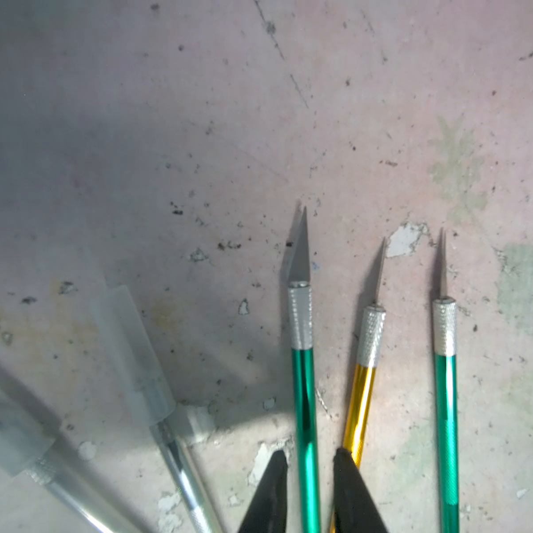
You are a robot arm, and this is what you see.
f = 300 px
Operator: What is the real-world size of the translucent whitish plastic cap at [125, 339] at its longest?
Robot: Approximately 4.3 centimeters
Operator: Check whether the translucent whitish plastic cap at [125, 339] measures more than 2.5 centimeters from side to side. (yes/no)
Robot: No
